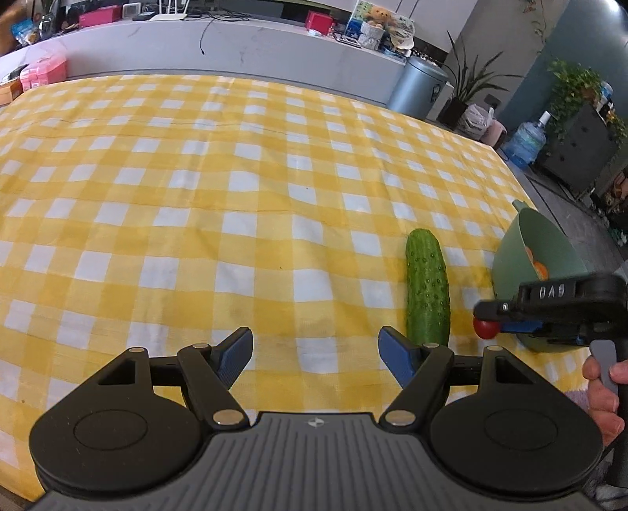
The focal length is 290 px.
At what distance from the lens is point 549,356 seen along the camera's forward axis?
0.275m

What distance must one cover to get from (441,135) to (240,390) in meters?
0.590

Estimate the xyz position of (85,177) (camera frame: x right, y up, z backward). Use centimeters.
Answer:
(-24.0, 9.1, -22.6)

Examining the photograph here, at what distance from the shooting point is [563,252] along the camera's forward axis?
31.4 centimetres

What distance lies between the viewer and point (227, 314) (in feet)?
0.660

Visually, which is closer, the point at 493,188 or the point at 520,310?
the point at 520,310

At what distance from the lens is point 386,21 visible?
1267 millimetres

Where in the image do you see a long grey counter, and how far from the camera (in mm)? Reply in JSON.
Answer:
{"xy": [235, 35], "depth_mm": 1120}

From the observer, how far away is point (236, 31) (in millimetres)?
1104

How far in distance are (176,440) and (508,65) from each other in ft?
8.558

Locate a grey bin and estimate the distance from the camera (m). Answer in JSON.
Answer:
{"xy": [418, 89], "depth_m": 1.297}

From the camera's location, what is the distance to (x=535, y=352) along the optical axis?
27.0 centimetres

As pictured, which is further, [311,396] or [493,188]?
[493,188]

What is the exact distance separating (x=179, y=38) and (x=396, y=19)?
124.7cm

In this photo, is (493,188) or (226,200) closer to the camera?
(226,200)

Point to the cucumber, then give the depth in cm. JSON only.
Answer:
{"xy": [427, 289], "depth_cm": 23.2}

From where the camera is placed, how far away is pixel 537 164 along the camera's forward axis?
2.016 metres

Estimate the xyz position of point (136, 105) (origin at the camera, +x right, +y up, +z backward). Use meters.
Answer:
(-0.253, 0.223, -0.312)

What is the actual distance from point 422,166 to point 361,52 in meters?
1.341

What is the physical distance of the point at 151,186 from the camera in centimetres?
24.4
